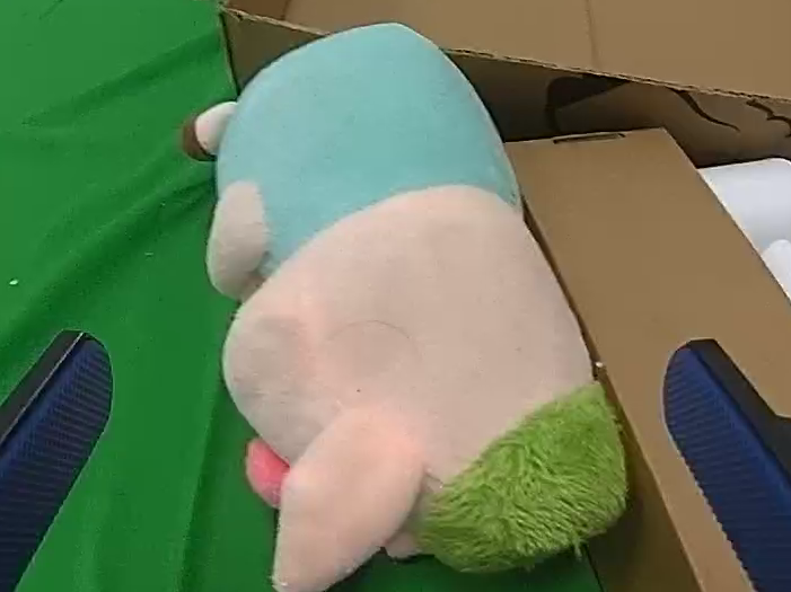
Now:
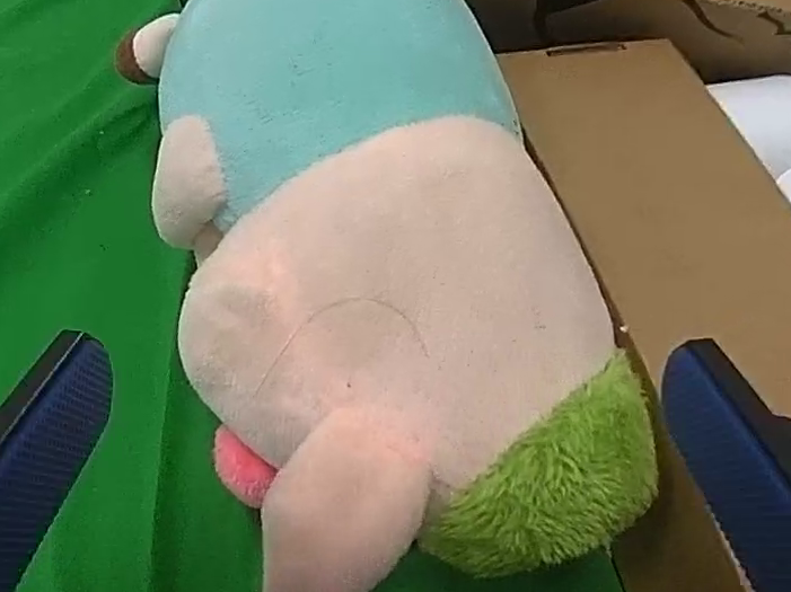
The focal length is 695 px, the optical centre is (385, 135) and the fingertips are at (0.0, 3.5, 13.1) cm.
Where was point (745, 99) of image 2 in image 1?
[734, 180]
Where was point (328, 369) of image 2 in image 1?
[342, 378]
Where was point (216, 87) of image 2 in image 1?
[264, 159]
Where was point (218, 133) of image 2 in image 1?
[265, 195]
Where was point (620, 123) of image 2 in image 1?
[609, 199]
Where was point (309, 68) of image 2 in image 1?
[341, 144]
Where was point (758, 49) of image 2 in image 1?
[752, 134]
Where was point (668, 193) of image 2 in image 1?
[647, 256]
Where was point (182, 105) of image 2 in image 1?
[236, 173]
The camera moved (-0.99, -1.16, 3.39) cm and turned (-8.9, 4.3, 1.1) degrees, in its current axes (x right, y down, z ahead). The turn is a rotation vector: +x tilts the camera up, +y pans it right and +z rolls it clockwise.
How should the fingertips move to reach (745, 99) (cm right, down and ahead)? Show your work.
Same point in image 1: (734, 180)
Lens distortion: significant, but it mostly cancels in the depth
Corrected for the turn = (734, 180) rotated by (8.9, -4.3, -1.1) degrees = (671, 66)
Disparity in x = 671 − 745 = -74 px
Pixels from centre = 671 − 385 = 286 px
Depth = (focal length × move right − pixels from centre × move ahead) / disparity = (695 × (-0.99) − 286 × 3.39) / (-74) = (-688.05 − 969.54) / (-74) = -1657.59 / (-74) = 22.4 cm
Right of the camera ≈ 12.8 cm
Down from the camera ≈ -1.3 cm
From the fingertips = (right, down, depth) − fingertips = (12.8, -1.3, 22.4) − (0.0, 3.5, 13.1) = (12.8, -4.8, 9.3) cm
Is that point where the fingertips would close? no
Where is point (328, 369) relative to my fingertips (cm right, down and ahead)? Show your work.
Same point in image 1: (342, 378)
Lens distortion: small
Corrected for the turn = (342, 378) rotated by (8.9, -4.3, -1.1) degrees = (296, 265)
Disparity in y = 265 − 369 = -104 px
Pixels from centre = 265 − 135 = 130 px
Depth = (focal length × move down − pixels from centre × move ahead) / disparity = (695 × (-1.16) − 130 × 3.39) / (-104) = (-806.2 − 440.7) / (-104) = -1246.9 / (-104) = 12.0 cm
Right of the camera ≈ -1.0 cm
Down from the camera ≈ 4.2 cm
From the fingertips = (right, down, depth) − fingertips = (-1.0, 4.2, 12.0) − (0.0, 3.5, 13.1) = (-1.0, 0.7, -1.1) cm
Is that point where the fingertips would close? yes
